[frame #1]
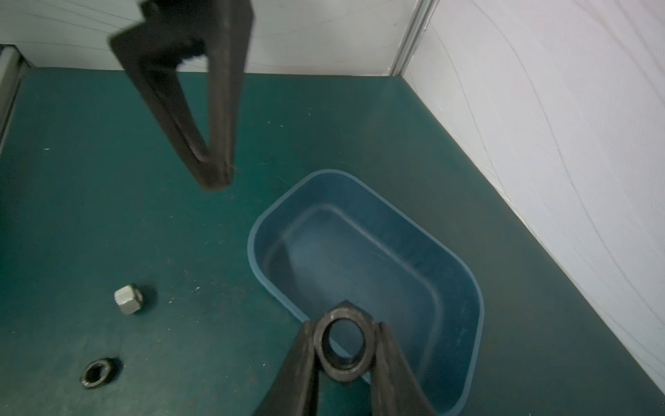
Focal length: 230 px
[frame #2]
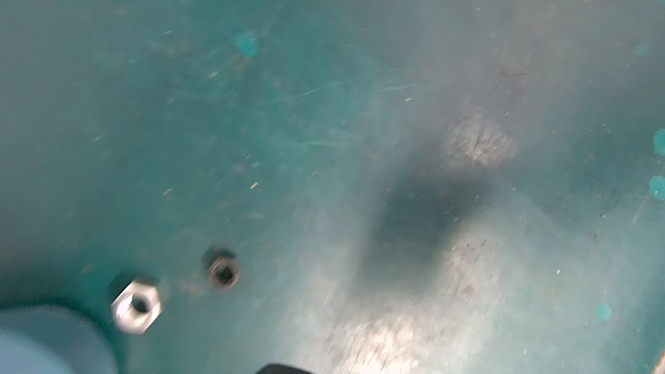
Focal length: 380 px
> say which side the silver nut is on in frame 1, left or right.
left
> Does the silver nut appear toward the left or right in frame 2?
left
